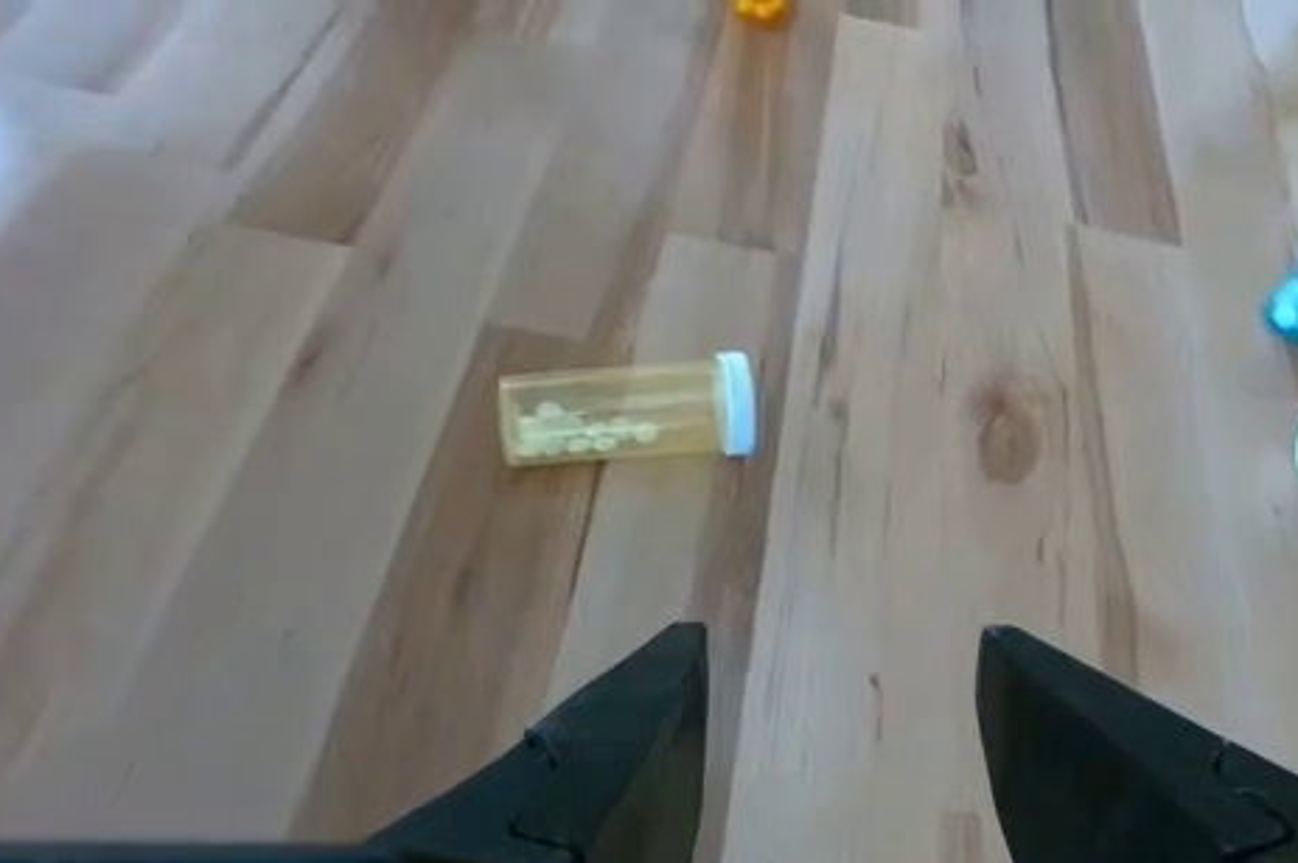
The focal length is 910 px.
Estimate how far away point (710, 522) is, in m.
0.238
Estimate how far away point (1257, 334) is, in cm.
30.5
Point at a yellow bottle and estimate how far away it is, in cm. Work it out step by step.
Location: (637, 410)
Opposite edges: (500, 415), (754, 403)
Size in the image = √((754 − 500)² + (415 − 403)²) = 254 px
Real size ≈ 6.6 cm
Depth = focal length × real size / size in the image = 910 × 6.6 / 254 = 23.6 cm
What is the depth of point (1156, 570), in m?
0.251
